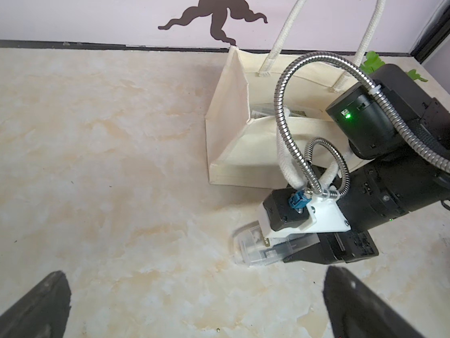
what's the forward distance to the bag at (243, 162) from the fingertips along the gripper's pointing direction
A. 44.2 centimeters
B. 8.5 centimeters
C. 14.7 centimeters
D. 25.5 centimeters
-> D
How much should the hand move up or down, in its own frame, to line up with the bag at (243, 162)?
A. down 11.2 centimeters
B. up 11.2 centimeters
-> A
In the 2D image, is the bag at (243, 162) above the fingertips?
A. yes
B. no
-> A
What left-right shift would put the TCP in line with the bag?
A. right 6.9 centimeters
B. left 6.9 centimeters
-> A
